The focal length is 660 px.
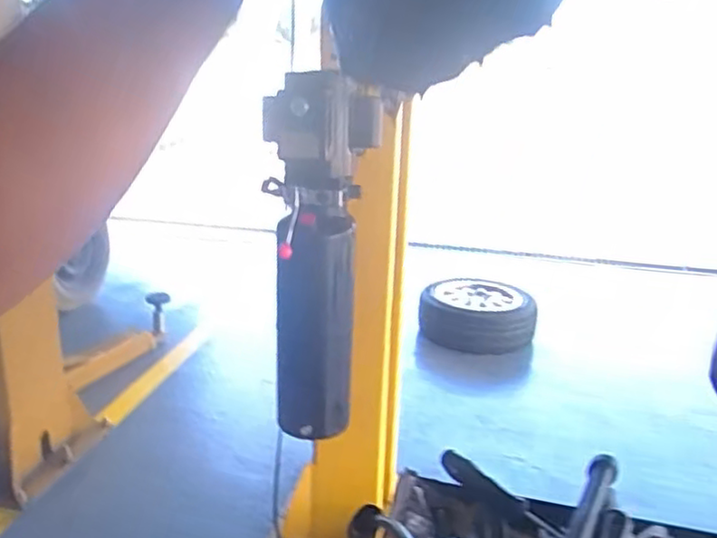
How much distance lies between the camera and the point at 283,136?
4.282ft

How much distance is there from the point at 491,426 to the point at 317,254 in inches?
59.17

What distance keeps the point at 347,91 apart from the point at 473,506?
2.788 ft

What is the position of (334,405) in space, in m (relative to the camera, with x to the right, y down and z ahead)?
(-0.055, 0.307, 1.489)

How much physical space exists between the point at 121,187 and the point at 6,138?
0.058 m

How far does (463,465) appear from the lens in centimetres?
81.1

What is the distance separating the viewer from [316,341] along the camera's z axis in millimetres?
1511

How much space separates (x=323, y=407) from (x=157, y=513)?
87.3cm

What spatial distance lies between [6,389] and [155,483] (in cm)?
57.1

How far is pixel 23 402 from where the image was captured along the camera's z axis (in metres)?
2.121

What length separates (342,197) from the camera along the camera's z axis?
1.423 meters

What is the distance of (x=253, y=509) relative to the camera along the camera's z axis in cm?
200.4

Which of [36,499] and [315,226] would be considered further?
[36,499]

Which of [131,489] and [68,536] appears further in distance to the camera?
[131,489]

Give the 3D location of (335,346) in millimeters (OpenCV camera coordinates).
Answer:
(-53, 176, 1508)

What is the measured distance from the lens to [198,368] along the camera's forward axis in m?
2.841

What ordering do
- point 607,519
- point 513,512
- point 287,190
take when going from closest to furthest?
point 607,519 < point 513,512 < point 287,190

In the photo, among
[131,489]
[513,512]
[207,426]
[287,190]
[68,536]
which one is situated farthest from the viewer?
[207,426]

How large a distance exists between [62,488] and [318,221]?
4.483 ft

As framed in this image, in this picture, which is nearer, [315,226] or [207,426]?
[315,226]

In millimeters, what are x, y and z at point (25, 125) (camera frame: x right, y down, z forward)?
(-163, -70, 315)

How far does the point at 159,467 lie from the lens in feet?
7.351

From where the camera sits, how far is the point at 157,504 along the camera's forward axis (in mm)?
2061
